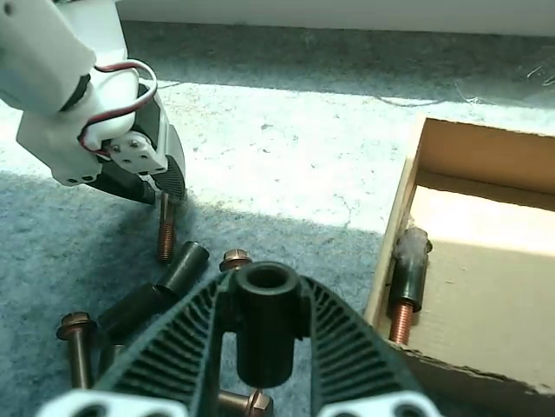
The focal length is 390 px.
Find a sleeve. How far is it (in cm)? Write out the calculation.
Location: (264, 328)
Opposite edges: (262, 262), (276, 386)
Size in the image = sqrt((276 - 262)^2 + (386 - 262)^2) = 125 px
Real size ≈ 3.9 cm
Depth = focal length * real size / size in the image = 390 * 3.9 / 125 = 12.2 cm
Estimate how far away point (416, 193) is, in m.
0.275
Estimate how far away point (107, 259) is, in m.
0.262
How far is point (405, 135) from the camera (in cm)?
31.7
